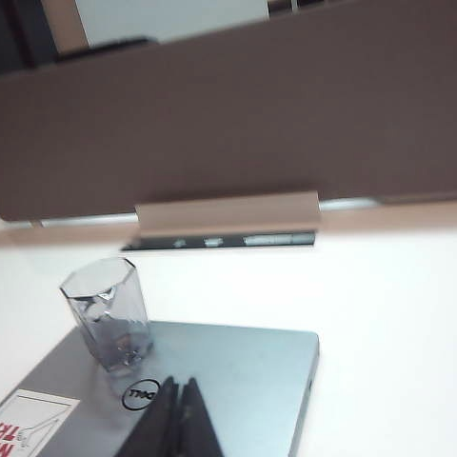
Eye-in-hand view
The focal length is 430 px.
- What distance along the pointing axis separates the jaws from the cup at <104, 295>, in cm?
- ~26.9 centimetres
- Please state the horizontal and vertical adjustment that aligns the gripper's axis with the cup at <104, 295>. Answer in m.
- 0.115 metres left, then 0.203 metres down
